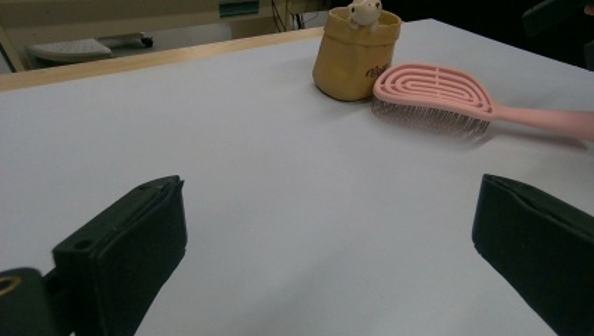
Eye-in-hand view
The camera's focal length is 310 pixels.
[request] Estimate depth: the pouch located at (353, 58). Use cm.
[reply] around 29.4 centimetres
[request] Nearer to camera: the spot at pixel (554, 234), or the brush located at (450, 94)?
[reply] the spot at pixel (554, 234)
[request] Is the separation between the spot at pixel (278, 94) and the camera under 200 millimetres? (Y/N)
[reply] N
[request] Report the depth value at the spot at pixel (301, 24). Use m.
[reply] around 1.899 metres
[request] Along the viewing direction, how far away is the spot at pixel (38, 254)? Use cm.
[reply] around 16.4 centimetres
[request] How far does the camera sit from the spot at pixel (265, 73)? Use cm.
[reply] around 36.5 centimetres
